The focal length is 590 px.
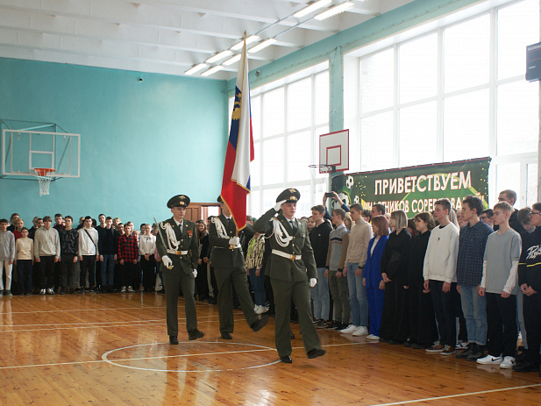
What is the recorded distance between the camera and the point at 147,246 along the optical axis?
15.2 metres

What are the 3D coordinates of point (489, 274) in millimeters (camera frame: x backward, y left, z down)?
(-6450, -2398, 787)

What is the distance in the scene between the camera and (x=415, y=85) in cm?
1287

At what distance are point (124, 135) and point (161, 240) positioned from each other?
11.4 meters

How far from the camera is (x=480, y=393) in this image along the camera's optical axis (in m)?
5.20

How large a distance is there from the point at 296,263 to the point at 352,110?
27.6 ft

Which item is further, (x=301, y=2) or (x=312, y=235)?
(x=301, y=2)

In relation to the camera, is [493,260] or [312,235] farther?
[312,235]

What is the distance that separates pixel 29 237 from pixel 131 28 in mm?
5959

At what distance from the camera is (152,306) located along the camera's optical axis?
1188cm

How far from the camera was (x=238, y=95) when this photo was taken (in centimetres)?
771

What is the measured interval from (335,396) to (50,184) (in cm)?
1413

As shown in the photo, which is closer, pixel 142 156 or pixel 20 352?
pixel 20 352

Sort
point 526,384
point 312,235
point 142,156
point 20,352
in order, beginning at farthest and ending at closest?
point 142,156, point 312,235, point 20,352, point 526,384

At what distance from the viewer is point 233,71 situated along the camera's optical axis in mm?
18949

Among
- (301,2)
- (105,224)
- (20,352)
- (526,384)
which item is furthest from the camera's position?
(105,224)

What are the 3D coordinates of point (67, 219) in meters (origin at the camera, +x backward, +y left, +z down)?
(-14.40, 4.96, 0.41)

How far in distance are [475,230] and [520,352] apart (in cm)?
160

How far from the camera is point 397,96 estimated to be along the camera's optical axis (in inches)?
522

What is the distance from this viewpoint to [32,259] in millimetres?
14127

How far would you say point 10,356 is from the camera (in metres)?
6.61

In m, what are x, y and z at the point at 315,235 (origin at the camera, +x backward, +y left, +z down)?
(-9.28, -0.70, 0.51)

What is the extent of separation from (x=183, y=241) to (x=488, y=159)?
551 cm
